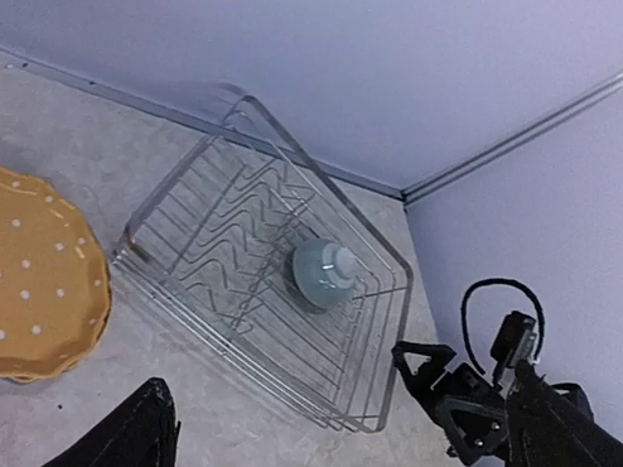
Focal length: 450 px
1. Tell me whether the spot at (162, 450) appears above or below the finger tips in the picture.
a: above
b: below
b
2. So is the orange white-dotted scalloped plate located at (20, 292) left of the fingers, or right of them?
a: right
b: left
b
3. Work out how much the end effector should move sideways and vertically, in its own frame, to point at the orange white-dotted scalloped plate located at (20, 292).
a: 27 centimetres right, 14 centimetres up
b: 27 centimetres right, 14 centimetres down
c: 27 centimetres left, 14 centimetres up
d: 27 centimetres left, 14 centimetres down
d
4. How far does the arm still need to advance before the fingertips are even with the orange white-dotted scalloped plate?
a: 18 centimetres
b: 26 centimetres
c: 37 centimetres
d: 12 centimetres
a
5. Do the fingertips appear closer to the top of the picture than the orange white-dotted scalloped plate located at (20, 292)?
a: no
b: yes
a
